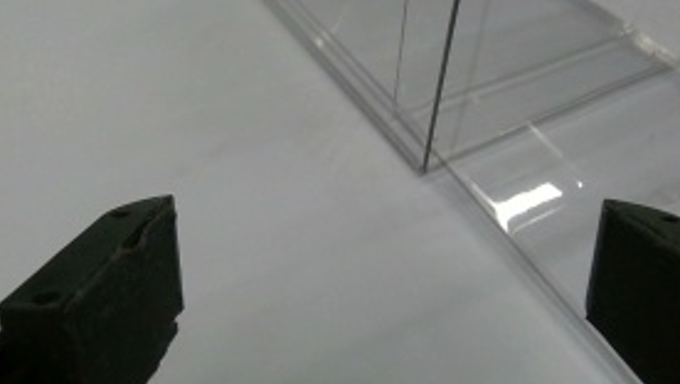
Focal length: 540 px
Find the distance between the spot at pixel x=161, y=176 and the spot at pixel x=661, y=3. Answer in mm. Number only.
230
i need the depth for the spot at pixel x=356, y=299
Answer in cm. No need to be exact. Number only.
17
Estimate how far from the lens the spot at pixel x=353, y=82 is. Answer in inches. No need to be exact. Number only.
9
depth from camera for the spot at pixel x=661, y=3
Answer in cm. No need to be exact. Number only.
24
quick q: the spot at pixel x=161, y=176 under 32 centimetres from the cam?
yes
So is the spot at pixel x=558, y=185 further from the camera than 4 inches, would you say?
yes
